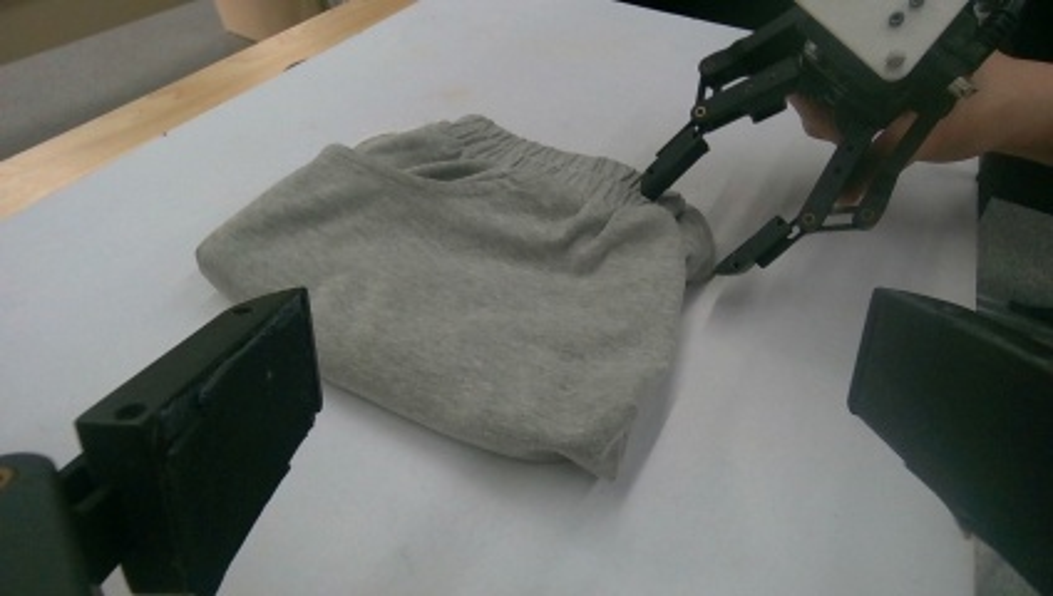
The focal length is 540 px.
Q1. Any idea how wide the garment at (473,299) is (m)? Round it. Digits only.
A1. 0.20

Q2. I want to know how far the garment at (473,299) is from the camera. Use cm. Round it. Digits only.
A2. 25

